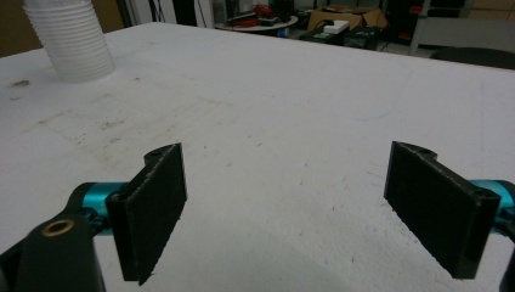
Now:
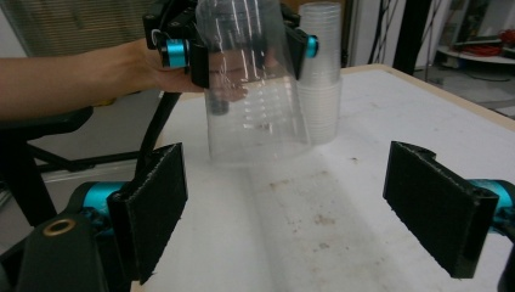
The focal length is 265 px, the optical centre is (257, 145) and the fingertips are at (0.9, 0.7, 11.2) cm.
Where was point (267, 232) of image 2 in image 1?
[43, 156]
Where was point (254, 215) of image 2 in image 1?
[21, 151]
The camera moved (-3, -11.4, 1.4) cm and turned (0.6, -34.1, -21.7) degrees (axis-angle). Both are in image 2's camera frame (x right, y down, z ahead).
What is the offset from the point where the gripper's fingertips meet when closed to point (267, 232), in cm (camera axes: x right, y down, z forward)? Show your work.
In image 1: (43, 156)
Lens distortion: small
Corrected for the turn = (43, 156) rotated by (-0.6, 34.1, 21.7) degrees = (240, 120)
Parallax in y = 120 - 232 = -112 px
Pixels from centre = 120 - 145 = -25 px
Depth = (focal length * move down - pixels from centre * move ahead) / parallax = (265 * (-11.4) - (-25) * 1.4) / (-112) = (-3021 - (-35)) / (-112) = -2986 / (-112) = 26.7 cm
Right of the camera = (x - centre x) * depth / focal length = (267 - 257) * 26.7 / 265 = 1.0 cm
Down from the camera = (y - centre y) * depth / focal length = (232 - 145) * 26.7 / 265 = 8.8 cm
From the fingertips = (right, down, depth) - fingertips = (1.0, 8.8, 26.7) - (0.9, 0.7, 11.2) = (0.1, 8.1, 15.5) cm
Would closing now pinch that exact spot? no
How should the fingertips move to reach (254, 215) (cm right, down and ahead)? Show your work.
In image 1: (21, 151)
Lens distortion: small
Corrected for the turn = (21, 151) rotated by (-0.6, 34.1, 21.7) degrees = (229, 111)
Parallax in y = 111 - 215 = -104 px
Pixels from centre = 111 - 145 = -34 px
Depth = (focal length * move down - pixels from centre * move ahead) / parallax = (265 * (-11.4) - (-34) * 1.4) / (-104) = (-3021 - (-47.6)) / (-104) = -2973.4 / (-104) = 28.6 cm
Right of the camera = (x - centre x) * depth / focal length = (254 - 257) * 28.6 / 265 = -0.3 cm
Down from the camera = (y - centre y) * depth / focal length = (215 - 145) * 28.6 / 265 = 7.6 cm
From the fingertips = (right, down, depth) - fingertips = (-0.3, 7.6, 28.6) - (0.9, 0.7, 11.2) = (-1.2, 6.9, 17.4) cm
Would closing now pinch that exact spot? no
